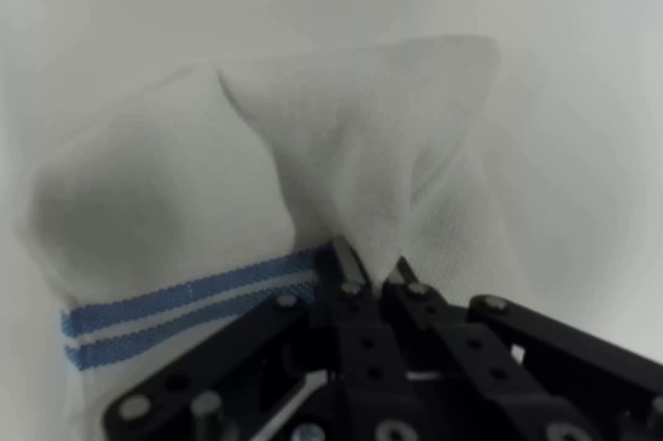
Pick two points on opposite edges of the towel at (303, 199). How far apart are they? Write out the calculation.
Physical span ≈ 15.3 cm
Endpoints: (48, 285), (463, 146)
Span in the image = √((463 − 48)² + (285 − 146)²) = 438 px
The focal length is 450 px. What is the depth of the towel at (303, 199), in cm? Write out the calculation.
Depth = focal length × physical span ÷ span in the image = 450 × 15.3 ÷ 438 = 15.7 cm
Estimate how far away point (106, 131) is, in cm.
14.6
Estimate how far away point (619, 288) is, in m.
0.187
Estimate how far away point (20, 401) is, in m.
0.176
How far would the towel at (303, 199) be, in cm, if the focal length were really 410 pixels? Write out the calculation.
Depth = focal length × physical span ÷ span in the image = 410 × 15.3 ÷ 438 = 14.3 cm
